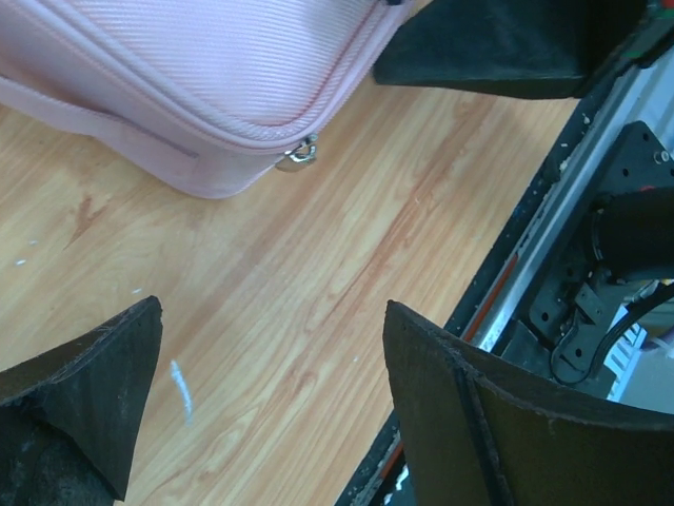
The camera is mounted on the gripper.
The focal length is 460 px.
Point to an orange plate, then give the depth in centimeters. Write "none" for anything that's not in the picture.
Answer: none
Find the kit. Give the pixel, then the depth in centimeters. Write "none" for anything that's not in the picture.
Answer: <189, 63>, 14.3 cm
